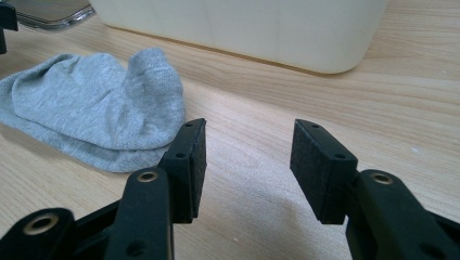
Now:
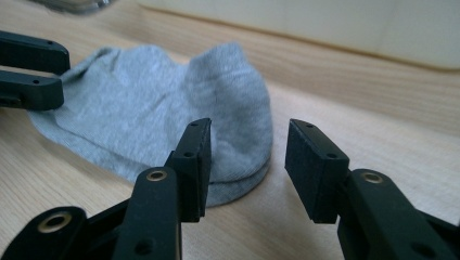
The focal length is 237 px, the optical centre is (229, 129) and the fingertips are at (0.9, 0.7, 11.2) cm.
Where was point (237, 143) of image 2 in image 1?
[159, 124]
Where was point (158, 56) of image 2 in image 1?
[110, 62]
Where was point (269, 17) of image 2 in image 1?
[201, 34]
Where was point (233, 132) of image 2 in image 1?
[157, 116]
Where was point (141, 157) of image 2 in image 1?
[82, 135]
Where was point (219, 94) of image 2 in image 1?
[147, 87]
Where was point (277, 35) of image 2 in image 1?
[209, 48]
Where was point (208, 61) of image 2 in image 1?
[137, 60]
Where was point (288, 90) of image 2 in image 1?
[210, 89]
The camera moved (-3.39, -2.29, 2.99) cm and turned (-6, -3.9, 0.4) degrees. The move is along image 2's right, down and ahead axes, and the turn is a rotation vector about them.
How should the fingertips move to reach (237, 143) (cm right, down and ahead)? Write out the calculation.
In image 1: (159, 124)
Lens distortion: small
Corrected for the turn = (159, 124) rotated by (6, 3.9, -0.4) degrees = (176, 100)
Parallax in x = 176 - 237 = -61 px
Pixels from centre = 176 - 229 = -53 px
Depth = (focal length * move right - pixels from centre * move ahead) / parallax = (237 * (-3.39) - (-53) * 2.99) / (-61) = (-803.43 - (-158.47)) / (-61) = -644.96 / (-61) = 10.6 cm
Right of the camera = (x - centre x) * depth / focal length = (237 - 229) * 10.6 / 237 = 0.4 cm
Down from the camera = (y - centre y) * depth / focal length = (143 - 129) * 10.6 / 237 = 0.6 cm
Offset = (right, down, depth) - fingertips = (0.4, 0.6, 10.6) - (0.9, 0.7, 11.2) = (-0.5, -0.1, -0.6) cm
Between the fingers? yes
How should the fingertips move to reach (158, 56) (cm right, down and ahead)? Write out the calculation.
In image 1: (110, 62)
Lens distortion: small
Corrected for the turn = (110, 62) rotated by (6, 3.9, -0.4) degrees = (125, 38)
Parallax in x = 125 - 158 = -33 px
Pixels from centre = 125 - 229 = -104 px
Depth = (focal length * move right - pixels from centre * move ahead) / parallax = (237 * (-3.39) - (-104) * 2.99) / (-33) = (-803.43 - (-310.96)) / (-33) = -492.47 / (-33) = 14.9 cm
Right of the camera = (x - centre x) * depth / focal length = (158 - 229) * 14.9 / 237 = -4.5 cm
Down from the camera = (y - centre y) * depth / focal length = (56 - 129) * 14.9 / 237 = -4.6 cm
Offset = (right, down, depth) - fingertips = (-4.5, -4.6, 14.9) - (0.9, 0.7, 11.2) = (-5.4, -5.3, 3.7) cm
Between the fingers? no
